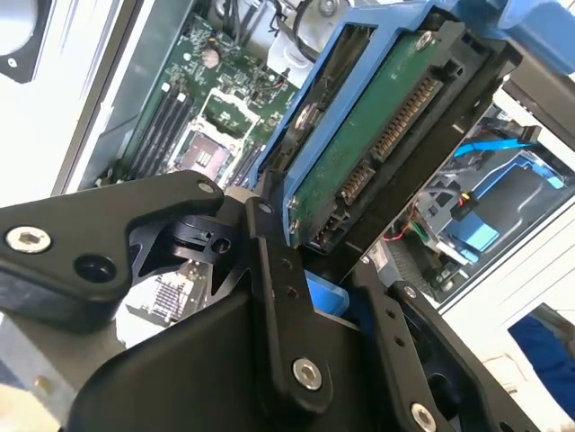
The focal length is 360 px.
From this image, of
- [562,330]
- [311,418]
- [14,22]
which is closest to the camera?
[311,418]

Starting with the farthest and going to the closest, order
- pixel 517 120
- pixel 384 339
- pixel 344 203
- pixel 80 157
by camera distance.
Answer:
pixel 80 157 → pixel 517 120 → pixel 344 203 → pixel 384 339

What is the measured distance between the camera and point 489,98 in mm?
91

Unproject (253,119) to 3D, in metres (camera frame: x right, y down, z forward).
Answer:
(-0.041, -0.121, 0.453)

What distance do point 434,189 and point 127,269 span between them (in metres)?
0.394

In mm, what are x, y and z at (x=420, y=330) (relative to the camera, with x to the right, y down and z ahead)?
(41, 35, 108)

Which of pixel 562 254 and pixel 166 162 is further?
pixel 166 162

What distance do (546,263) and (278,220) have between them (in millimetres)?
372

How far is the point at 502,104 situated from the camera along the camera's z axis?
286mm

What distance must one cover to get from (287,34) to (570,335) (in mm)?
1161

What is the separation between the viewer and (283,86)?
43.5 centimetres

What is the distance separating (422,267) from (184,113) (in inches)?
14.00

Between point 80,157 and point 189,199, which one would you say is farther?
point 80,157

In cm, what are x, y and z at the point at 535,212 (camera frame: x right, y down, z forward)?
(25.1, -0.1, 35.4)

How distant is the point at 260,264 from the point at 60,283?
42mm

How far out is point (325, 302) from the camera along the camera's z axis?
0.110m

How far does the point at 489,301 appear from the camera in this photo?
15.51 inches

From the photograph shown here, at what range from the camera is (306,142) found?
0.470 feet

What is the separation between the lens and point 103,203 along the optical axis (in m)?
0.083

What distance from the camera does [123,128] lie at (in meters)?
0.418

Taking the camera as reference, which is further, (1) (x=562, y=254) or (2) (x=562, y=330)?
(2) (x=562, y=330)

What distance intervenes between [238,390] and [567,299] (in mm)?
874

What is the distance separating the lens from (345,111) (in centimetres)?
12.0
